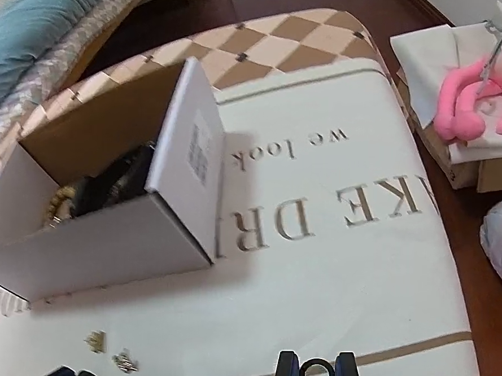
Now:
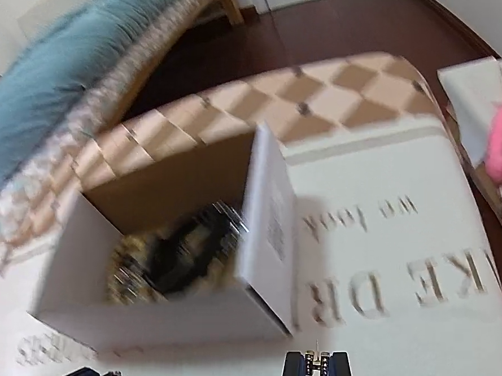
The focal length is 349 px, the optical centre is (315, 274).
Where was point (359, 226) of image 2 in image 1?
[288, 155]
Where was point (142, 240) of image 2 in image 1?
[75, 187]
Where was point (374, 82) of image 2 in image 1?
[314, 31]
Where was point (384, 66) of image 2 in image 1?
[327, 19]
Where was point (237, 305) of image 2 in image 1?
[148, 219]
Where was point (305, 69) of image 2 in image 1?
[248, 24]
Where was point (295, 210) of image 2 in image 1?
[223, 146]
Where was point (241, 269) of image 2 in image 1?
[152, 180]
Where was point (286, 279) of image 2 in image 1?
[209, 208]
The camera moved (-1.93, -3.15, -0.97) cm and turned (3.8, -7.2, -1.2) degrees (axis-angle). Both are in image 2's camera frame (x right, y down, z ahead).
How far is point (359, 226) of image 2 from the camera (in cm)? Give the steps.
Same point in image 1: (288, 155)
Lens distortion: too large to triangulate
Estimated depth ≈ 24.3 cm
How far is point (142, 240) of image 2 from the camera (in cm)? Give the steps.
Same point in image 1: (75, 187)
Lens distortion: too large to triangulate
Estimated depth ≈ 28.5 cm
